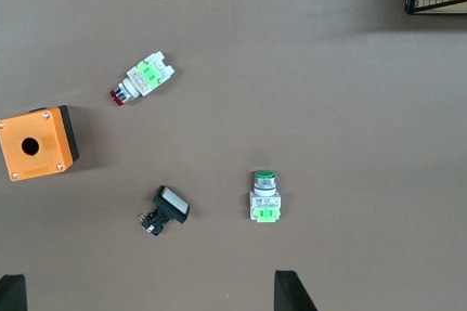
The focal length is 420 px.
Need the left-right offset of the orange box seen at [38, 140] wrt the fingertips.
Probably 15.9 cm left.
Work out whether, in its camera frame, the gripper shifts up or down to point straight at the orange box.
Nudge it up.
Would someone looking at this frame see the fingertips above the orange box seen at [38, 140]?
No.
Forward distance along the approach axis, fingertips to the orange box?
33.7 cm in the pointing direction.
